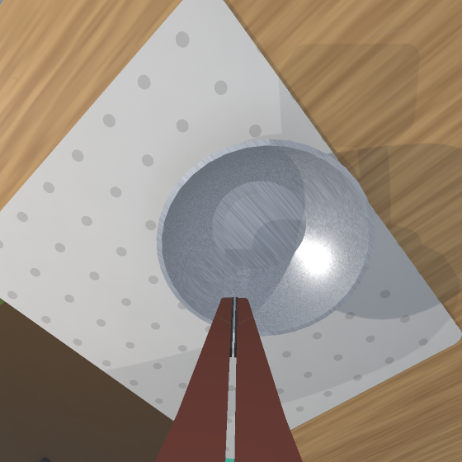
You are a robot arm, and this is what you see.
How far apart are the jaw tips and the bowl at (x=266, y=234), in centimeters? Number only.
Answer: 7.6
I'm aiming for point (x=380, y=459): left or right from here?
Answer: right
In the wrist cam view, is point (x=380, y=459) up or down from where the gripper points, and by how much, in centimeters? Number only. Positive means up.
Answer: -26.3
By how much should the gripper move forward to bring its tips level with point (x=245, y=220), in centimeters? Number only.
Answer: 7.3
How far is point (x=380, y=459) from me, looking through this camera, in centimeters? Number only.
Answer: 30.0
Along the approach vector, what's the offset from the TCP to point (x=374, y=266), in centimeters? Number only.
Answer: 7.7
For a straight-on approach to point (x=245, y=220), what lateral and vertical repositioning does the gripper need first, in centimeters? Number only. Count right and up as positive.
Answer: (0.6, 1.0)
